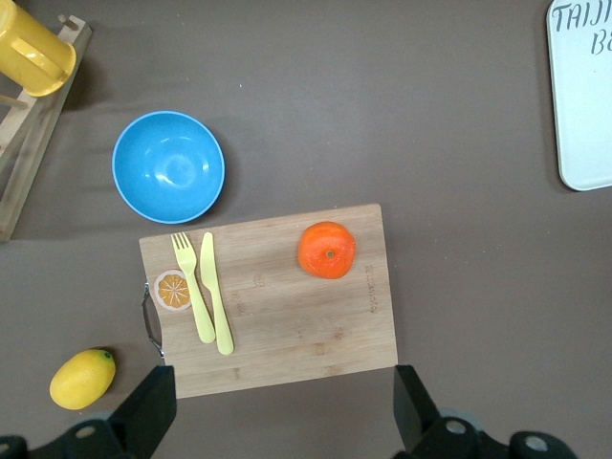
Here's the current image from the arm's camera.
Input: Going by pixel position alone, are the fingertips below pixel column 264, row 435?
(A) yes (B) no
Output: B
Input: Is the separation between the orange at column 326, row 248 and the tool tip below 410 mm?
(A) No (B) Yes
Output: B
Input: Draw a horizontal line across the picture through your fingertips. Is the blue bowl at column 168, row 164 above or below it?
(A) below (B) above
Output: B
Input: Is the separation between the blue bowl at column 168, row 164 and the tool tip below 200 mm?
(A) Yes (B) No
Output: B
